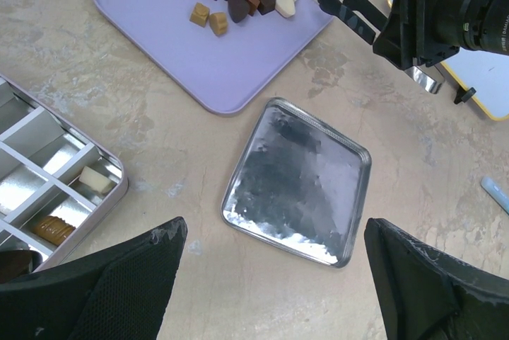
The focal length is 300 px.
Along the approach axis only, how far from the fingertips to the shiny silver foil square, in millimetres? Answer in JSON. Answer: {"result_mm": 187}
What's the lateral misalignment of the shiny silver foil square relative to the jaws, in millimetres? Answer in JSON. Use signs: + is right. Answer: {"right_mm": 8}
